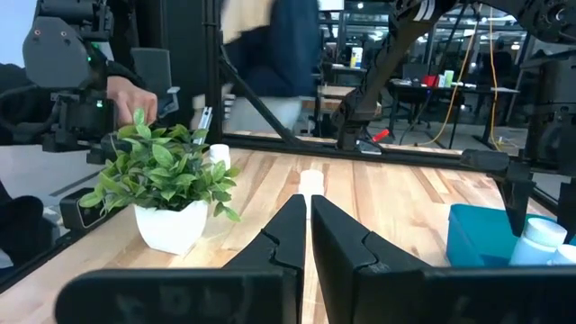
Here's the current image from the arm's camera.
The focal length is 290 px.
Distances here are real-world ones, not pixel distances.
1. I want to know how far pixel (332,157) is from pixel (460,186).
0.29 meters.
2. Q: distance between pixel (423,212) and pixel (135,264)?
0.45 meters.
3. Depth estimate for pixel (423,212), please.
0.51 meters.
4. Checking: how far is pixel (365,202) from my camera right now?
0.53 meters.
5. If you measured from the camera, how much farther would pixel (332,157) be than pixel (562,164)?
0.45 meters.
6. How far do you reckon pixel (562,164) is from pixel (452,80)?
3.76 meters.
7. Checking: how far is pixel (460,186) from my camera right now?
0.62 meters.
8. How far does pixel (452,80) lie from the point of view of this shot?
3.51 meters.
